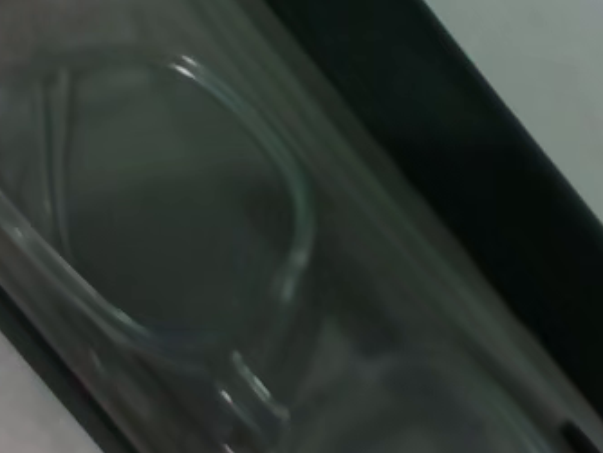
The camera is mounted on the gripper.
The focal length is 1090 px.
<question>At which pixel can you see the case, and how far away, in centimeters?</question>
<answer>(497, 208), 15.2 cm</answer>
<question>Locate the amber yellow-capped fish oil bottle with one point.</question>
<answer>Not in frame</answer>
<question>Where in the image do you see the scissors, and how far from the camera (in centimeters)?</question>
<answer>Not in view</answer>
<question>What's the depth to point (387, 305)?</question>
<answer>Around 20.7 cm</answer>
